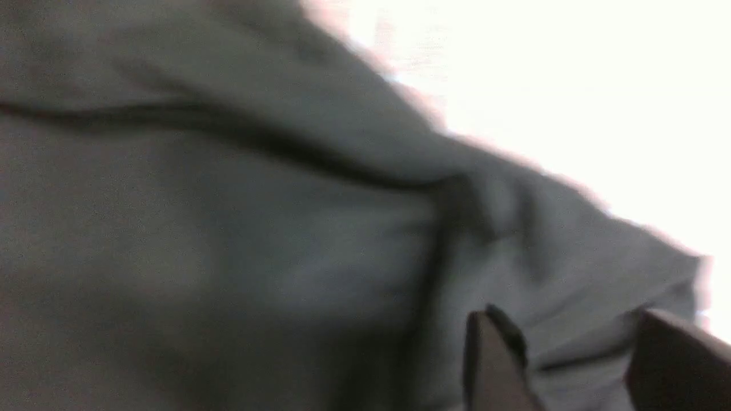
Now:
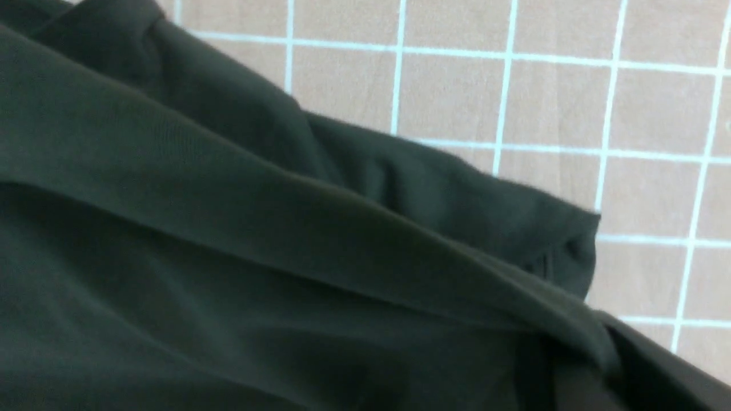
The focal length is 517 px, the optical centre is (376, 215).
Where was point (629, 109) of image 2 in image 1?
out of view
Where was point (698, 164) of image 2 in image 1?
out of view
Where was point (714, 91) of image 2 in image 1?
out of view
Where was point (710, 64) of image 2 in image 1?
out of view
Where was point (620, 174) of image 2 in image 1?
out of view
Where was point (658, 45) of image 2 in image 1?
out of view
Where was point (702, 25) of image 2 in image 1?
out of view
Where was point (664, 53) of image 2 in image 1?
out of view
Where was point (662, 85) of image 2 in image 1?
out of view
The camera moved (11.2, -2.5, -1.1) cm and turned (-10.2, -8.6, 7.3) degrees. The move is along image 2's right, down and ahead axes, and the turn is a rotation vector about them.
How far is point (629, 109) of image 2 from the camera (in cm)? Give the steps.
In image 1: out of view, so can't triangulate
Estimated depth ≈ 22.9 cm
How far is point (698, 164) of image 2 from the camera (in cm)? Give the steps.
In image 1: out of view, so can't triangulate
Estimated depth ≈ 23.4 cm
